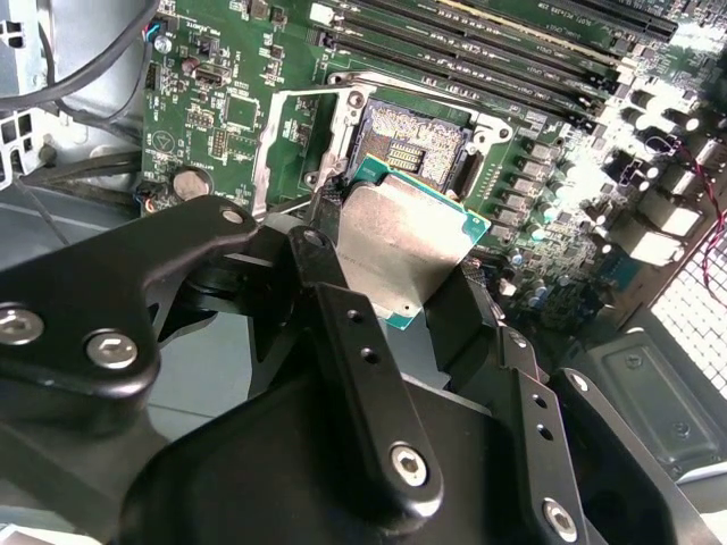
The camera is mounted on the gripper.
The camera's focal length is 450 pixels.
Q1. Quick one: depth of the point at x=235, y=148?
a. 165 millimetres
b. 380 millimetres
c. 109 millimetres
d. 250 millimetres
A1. d

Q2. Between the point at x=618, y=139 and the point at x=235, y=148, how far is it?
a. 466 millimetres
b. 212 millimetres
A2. b

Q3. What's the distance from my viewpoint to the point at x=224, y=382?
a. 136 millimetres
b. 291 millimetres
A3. b

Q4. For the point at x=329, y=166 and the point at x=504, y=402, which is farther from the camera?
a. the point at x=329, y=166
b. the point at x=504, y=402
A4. a

